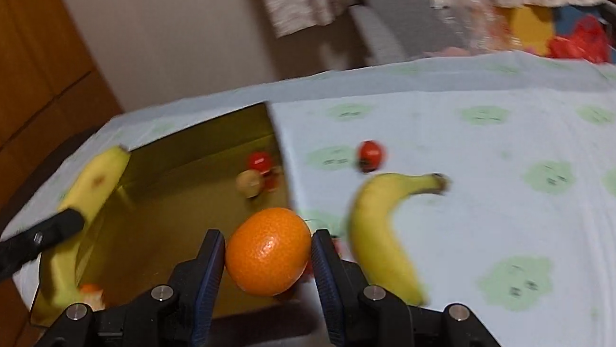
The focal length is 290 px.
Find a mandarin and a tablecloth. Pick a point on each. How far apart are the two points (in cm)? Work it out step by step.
Mandarin: pixel (269, 253), depth ≈ 10.8 cm
Tablecloth: pixel (510, 208), depth ≈ 17.7 cm
Difference across the image ≈ 20.3 cm
Depth difference = 17.7 - 10.8 = 6.9 cm
Total distance = √(difference across the image² + depth difference²) = √(20.3² + 6.9²) = 21.4 cm
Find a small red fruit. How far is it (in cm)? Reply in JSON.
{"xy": [372, 153], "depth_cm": 26.9}
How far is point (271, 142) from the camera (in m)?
0.382
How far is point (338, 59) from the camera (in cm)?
125.6
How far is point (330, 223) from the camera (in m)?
0.248
